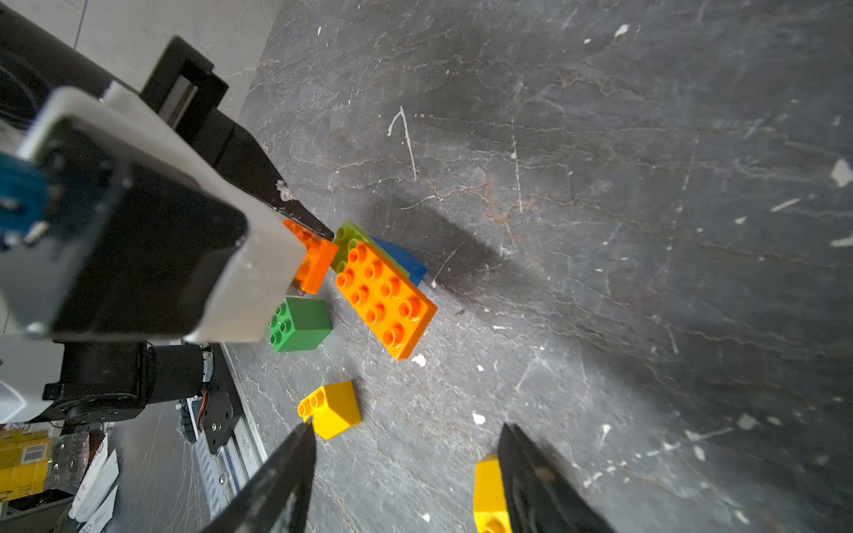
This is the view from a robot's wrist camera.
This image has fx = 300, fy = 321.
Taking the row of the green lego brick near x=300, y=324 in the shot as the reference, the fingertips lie below it.
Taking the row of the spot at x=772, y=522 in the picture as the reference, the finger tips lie above it.
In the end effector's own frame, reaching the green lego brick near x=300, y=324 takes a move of 9.3 centimetres to the left, 6.3 centimetres down and 13.9 centimetres forward.
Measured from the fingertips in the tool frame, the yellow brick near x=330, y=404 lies 6.1 centimetres to the left, 9.6 centimetres down and 9.4 centimetres forward.
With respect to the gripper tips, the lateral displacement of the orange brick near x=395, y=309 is 0.9 centimetres to the left.
